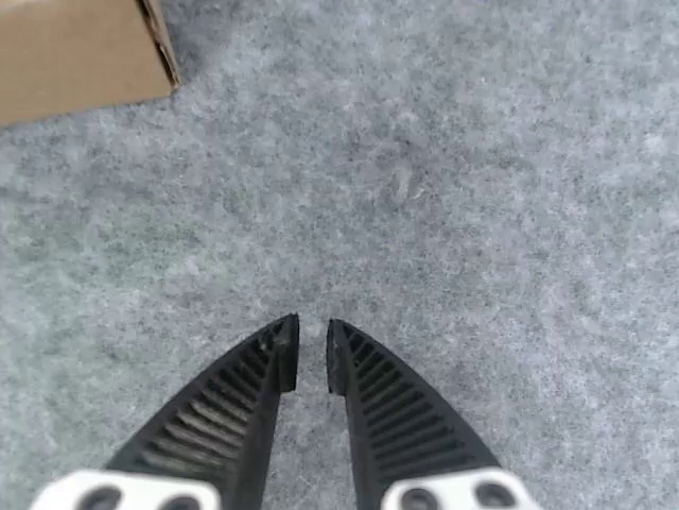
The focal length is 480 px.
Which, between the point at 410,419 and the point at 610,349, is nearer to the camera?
the point at 410,419

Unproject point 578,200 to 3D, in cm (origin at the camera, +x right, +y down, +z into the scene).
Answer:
(10.4, -2.5, 21.7)

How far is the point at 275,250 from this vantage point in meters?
0.20

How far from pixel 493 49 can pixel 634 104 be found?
0.07 m

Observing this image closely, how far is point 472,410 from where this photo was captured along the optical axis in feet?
0.67

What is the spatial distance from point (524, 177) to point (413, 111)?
5.8 centimetres

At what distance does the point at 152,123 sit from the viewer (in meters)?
0.20

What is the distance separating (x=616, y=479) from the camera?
0.21 metres

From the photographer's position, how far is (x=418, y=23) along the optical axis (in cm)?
21.4

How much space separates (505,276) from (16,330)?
0.20 metres

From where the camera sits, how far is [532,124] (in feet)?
0.71

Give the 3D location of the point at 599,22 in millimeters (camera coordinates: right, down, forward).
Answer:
(118, -110, 225)

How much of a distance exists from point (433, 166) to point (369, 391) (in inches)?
5.11

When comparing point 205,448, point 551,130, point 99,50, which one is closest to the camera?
point 205,448

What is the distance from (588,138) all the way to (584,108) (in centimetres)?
1.4

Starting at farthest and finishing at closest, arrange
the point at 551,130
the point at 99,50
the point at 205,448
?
the point at 551,130, the point at 99,50, the point at 205,448

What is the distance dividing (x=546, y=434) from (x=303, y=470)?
0.343 feet

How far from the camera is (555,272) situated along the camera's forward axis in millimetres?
213

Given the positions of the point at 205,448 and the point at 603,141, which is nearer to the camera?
the point at 205,448

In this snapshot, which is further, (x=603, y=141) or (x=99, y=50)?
(x=603, y=141)

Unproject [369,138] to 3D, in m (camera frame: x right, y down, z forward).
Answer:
(0.009, -0.051, 0.208)

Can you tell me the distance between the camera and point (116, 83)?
178mm

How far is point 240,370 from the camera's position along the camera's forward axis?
0.359 ft
